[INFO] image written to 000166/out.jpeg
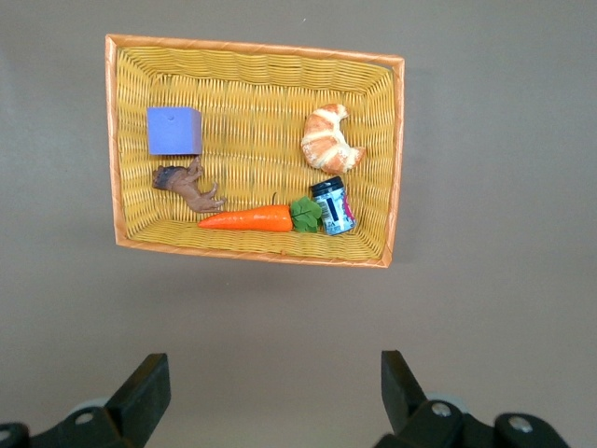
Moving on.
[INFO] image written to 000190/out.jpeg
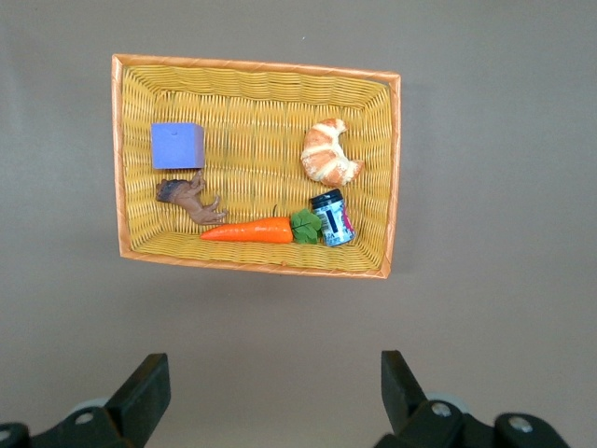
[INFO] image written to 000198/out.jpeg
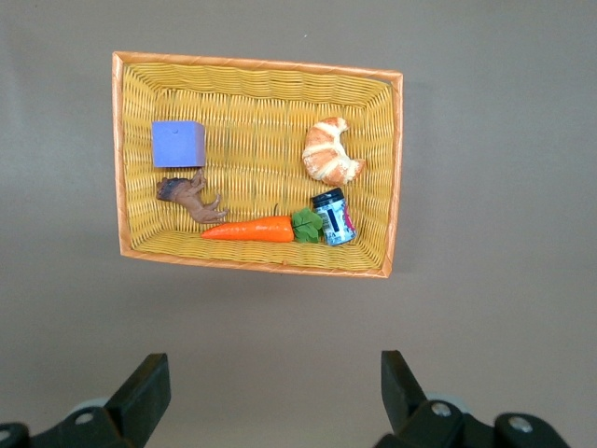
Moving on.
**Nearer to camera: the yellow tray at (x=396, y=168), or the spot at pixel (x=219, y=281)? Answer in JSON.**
{"value": "yellow tray at (x=396, y=168)"}

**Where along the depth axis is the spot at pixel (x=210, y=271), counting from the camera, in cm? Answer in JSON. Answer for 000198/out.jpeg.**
{"value_cm": 58.8}

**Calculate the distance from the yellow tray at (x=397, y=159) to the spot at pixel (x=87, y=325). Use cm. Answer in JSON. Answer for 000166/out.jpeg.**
{"value_cm": 56.3}

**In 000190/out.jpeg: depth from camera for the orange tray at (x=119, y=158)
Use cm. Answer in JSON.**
{"value_cm": 49.9}

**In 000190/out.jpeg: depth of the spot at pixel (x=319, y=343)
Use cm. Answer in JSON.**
{"value_cm": 60.1}

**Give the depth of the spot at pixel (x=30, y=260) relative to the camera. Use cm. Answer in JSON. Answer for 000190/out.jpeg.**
{"value_cm": 59.3}

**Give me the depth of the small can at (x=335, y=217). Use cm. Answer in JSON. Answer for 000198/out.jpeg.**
{"value_cm": 52.6}

